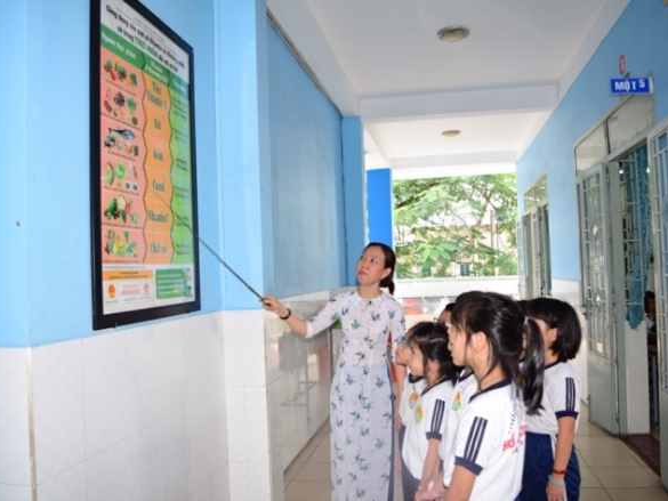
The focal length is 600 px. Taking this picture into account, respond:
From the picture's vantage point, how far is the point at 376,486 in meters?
2.72

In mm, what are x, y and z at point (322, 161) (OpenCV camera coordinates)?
(-96, -747, 4991)

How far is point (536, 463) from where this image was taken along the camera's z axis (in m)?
2.01

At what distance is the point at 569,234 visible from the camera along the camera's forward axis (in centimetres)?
575

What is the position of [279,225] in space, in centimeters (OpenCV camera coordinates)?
(-32, -15, 349)

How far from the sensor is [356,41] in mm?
4744

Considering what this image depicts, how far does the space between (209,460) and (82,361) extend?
962 mm

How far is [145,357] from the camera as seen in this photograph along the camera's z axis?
198 cm

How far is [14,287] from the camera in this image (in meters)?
1.49

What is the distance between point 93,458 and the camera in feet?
5.54

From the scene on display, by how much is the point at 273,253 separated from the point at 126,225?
1.22m

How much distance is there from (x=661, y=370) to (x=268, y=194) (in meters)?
2.26

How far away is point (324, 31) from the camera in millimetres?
4539

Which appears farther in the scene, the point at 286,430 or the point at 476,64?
the point at 476,64

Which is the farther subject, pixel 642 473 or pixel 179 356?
pixel 642 473

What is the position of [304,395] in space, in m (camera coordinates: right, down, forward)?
(-0.20, 0.97, 3.97)

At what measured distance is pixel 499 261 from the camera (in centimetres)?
1751

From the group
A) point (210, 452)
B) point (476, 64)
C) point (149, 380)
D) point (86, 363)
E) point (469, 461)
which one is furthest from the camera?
point (476, 64)

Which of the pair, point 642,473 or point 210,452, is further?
point 642,473

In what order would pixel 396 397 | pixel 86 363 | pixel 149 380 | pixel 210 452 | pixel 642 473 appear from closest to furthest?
pixel 86 363
pixel 149 380
pixel 210 452
pixel 396 397
pixel 642 473

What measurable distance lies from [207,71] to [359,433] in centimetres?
176

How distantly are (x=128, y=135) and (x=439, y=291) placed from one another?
12.0 metres

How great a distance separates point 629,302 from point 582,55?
2.09 m
